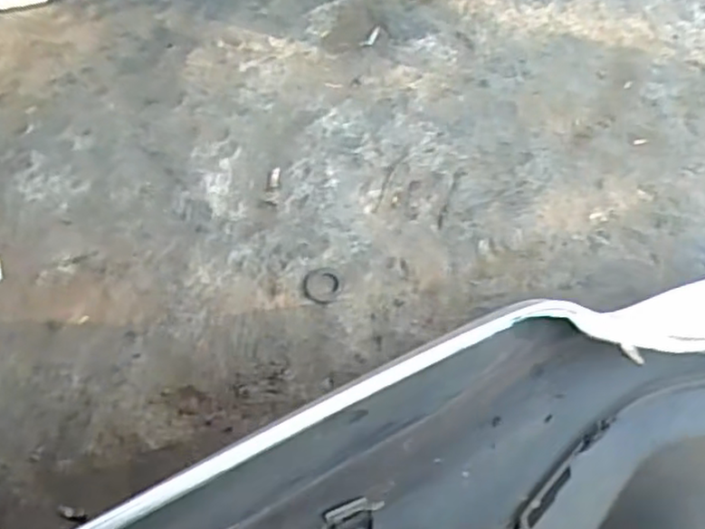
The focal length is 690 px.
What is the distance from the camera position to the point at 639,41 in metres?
0.944

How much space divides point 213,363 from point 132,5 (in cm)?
65.9

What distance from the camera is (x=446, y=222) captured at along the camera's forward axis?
0.810m

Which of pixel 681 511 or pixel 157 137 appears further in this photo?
pixel 157 137

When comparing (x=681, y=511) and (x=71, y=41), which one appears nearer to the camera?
(x=681, y=511)

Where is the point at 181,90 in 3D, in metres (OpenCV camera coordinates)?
(-0.245, -0.250, 1.001)

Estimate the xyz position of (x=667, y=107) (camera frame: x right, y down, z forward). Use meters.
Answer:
(0.405, -0.202, 0.862)

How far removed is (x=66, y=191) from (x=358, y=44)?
0.456m

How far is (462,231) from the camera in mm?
797

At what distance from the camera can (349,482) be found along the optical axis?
43.0 cm

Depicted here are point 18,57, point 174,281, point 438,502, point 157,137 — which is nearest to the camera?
point 438,502

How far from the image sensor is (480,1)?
101.8 centimetres

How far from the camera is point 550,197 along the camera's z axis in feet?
2.639

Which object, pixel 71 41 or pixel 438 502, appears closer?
pixel 438 502

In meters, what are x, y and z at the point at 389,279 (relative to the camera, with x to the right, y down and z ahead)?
(0.042, 0.017, 0.777)

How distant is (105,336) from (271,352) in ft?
0.639

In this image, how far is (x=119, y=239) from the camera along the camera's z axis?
0.864m

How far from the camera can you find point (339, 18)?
3.445ft

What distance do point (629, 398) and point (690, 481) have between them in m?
0.081

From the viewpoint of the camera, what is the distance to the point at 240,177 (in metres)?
0.902

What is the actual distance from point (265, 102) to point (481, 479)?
633mm

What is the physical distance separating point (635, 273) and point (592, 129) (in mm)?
227

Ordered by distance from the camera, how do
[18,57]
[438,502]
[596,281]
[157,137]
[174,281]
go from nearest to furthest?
[438,502]
[596,281]
[174,281]
[157,137]
[18,57]
